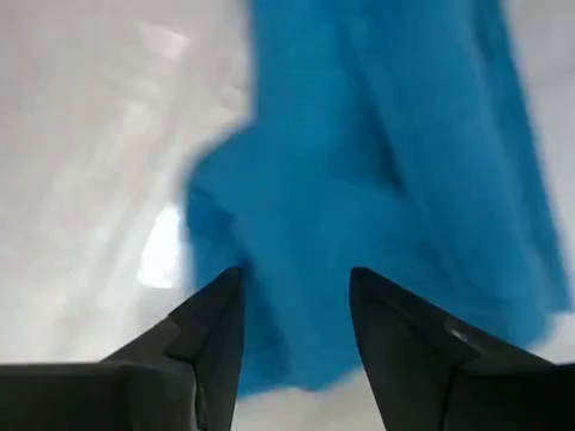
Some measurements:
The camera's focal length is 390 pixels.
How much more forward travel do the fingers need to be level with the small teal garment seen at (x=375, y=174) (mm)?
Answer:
73 mm
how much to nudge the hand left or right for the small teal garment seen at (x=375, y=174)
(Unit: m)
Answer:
right 0.041 m
